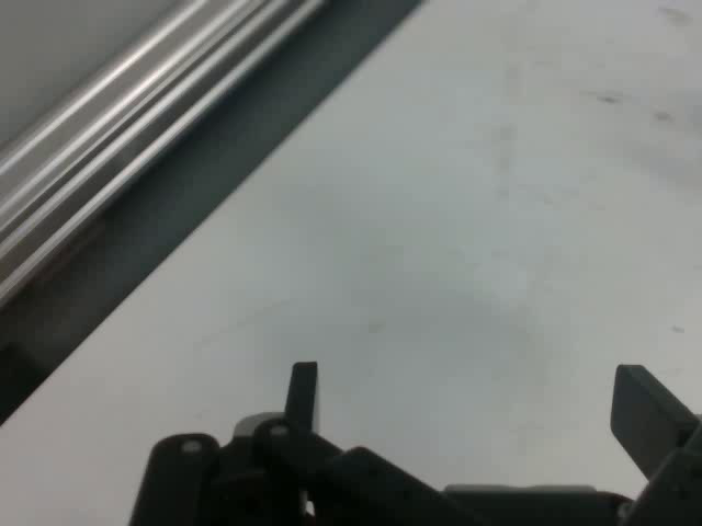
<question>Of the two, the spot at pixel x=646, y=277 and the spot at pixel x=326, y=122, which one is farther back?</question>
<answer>The spot at pixel x=326, y=122 is further.</answer>
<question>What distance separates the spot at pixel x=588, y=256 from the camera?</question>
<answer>Depth: 15.0 inches.</answer>
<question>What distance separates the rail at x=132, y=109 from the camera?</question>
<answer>Maybe 16.4 inches.</answer>
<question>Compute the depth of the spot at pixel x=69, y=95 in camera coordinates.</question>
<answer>The spot at pixel x=69, y=95 sits about 15.8 inches away.</answer>
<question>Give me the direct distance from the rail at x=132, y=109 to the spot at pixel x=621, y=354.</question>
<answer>Straight line: 12.6 inches.</answer>
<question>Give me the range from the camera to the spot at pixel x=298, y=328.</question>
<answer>Its depth is about 14.4 inches.</answer>
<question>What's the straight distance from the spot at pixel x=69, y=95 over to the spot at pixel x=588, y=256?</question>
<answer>12.6 inches or so.</answer>
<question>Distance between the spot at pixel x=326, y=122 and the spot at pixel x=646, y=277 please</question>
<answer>I get 8.6 inches.</answer>
